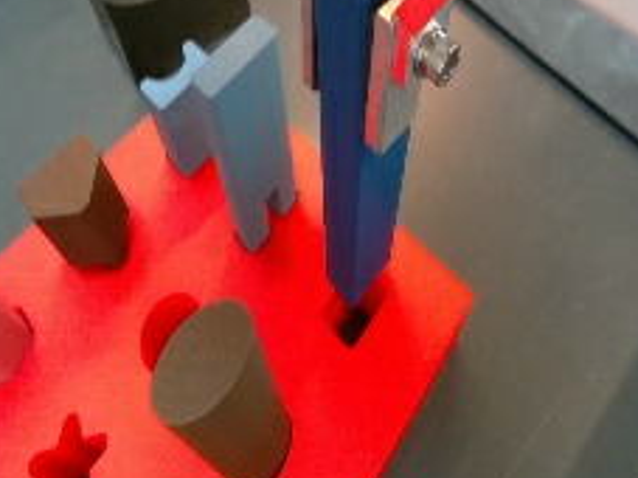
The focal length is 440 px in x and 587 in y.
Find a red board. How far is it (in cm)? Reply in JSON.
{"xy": [349, 409], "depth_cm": 22.1}
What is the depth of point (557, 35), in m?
0.377
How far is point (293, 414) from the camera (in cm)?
22.1
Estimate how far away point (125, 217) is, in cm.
26.1
